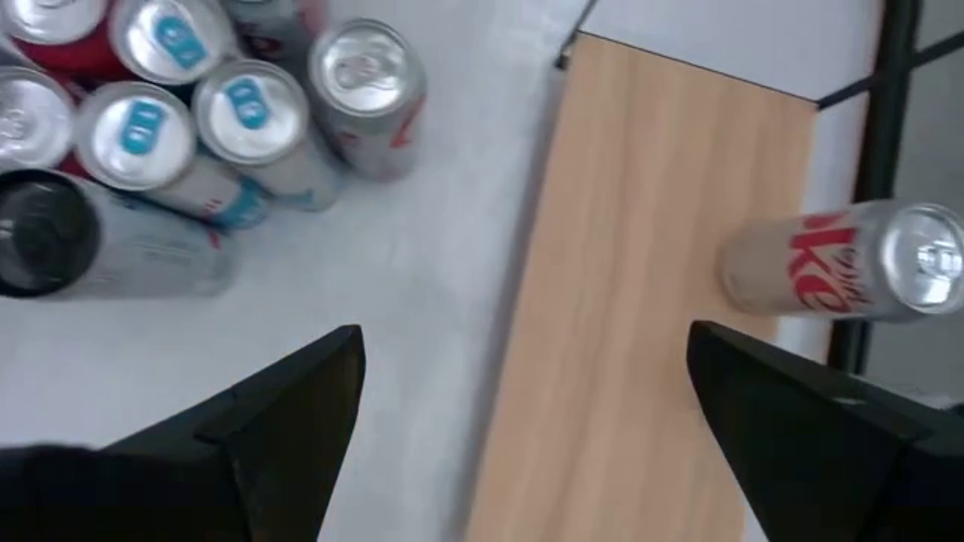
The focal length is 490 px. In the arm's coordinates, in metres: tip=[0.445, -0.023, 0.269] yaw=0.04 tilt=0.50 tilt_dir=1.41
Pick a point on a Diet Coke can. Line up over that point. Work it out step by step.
Diet Coke can: pixel (92, 243)
Where the gripper would land: (455, 340)
Gap right in the image ~ -0.167 m
Gap up in the image ~ 0.042 m
Image right, in the arm's axes = (cos(yaw), sin(yaw)) = (cos(0.04), sin(0.04)) = (0.999, 0.040)
Image up, in the arm's axes = (-sin(yaw), cos(yaw)) = (-0.040, 0.999)
Move = gap right * image right + gap up * image up = -0.167 * (0.999, 0.040) + 0.042 * (-0.040, 0.999) = (-0.169, 0.035) m
New position = tip + move = (0.445, -0.023) + (-0.169, 0.035) = (0.276, 0.012) m
Distance to move = sqrt((-0.169)**2 + 0.035**2) = 0.173 m
Lined up before the move (within 0.02 m)? 0.173 >= 0.02, so no
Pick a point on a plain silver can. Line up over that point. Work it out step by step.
Plain silver can: pixel (256, 128)
Where the gripper would land: (455, 340)
Gap right in the image ~ -0.108 m
Gap up in the image ~ 0.103 m
Image right, in the arm's axes = (cos(yaw), sin(yaw)) = (cos(0.04), sin(0.04)) = (0.999, 0.040)
Image up, in the arm's axes = (-sin(yaw), cos(yaw)) = (-0.040, 0.999)
Move = gap right * image right + gap up * image up = -0.108 * (0.999, 0.040) + 0.103 * (-0.040, 0.999) = (-0.112, 0.099) m
New position = tip + move = (0.445, -0.023) + (-0.112, 0.099) = (0.333, 0.076) m
Distance to move = sqrt((-0.112)**2 + 0.099**2) = 0.149 m
Lined up before the move (within 0.02 m)? 0.149 >= 0.02, so no
